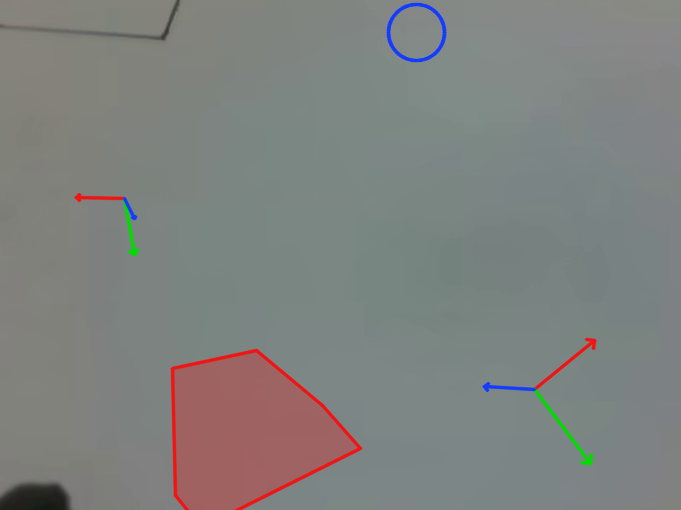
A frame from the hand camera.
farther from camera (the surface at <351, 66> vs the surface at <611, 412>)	The surface at <351, 66>.
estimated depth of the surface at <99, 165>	48.1 cm.
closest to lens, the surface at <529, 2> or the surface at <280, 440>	The surface at <280, 440>.
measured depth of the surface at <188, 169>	47.9 cm.
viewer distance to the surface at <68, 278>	43.5 cm.
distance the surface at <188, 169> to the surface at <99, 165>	4.5 cm.
